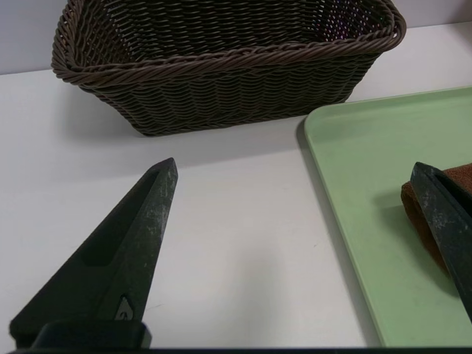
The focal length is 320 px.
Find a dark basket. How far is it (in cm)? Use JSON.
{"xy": [198, 64], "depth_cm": 24.0}
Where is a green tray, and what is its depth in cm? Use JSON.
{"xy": [434, 128], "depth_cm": 32.9}
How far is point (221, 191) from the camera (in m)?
0.290
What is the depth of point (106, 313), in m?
0.065
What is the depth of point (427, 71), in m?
0.400
